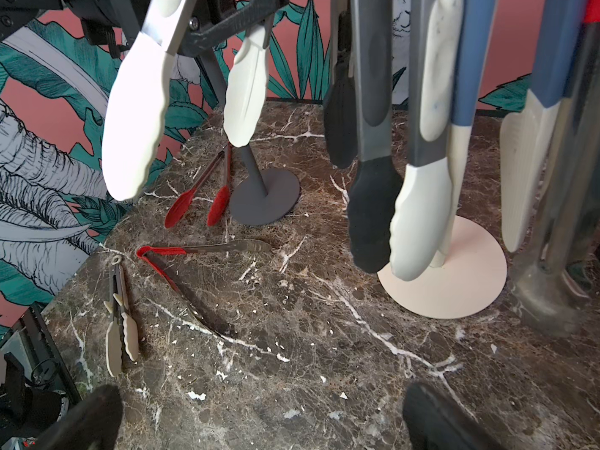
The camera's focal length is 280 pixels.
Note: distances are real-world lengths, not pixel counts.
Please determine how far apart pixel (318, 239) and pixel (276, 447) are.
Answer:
27 centimeters
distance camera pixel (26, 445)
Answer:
39 centimeters
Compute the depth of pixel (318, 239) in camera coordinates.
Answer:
46 centimeters
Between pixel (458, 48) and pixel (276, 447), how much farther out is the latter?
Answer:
19 centimeters
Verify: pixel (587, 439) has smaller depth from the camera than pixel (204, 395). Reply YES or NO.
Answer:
YES
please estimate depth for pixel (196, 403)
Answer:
37 centimeters
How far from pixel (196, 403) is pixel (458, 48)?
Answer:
44 centimeters
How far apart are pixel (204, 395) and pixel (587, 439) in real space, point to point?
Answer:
39 centimeters
